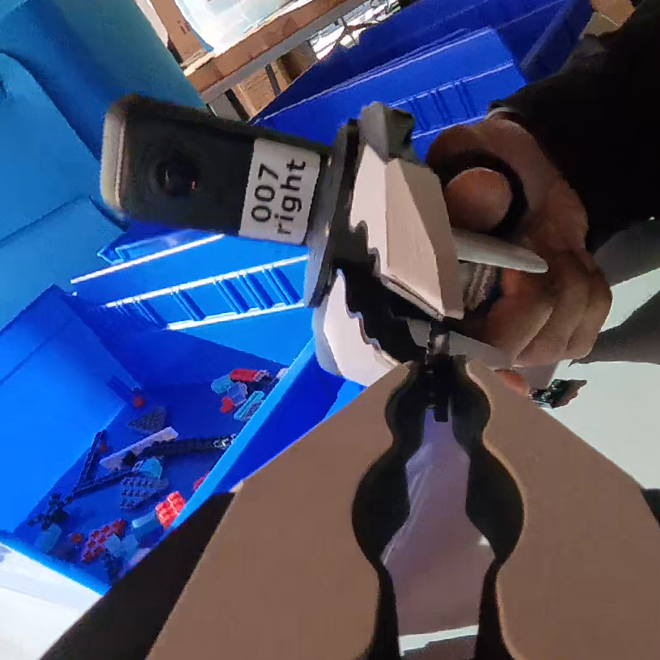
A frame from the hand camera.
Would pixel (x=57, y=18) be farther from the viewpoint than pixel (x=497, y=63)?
Yes.

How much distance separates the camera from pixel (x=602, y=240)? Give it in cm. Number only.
32.8

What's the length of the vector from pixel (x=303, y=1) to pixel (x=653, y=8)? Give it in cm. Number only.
142.2

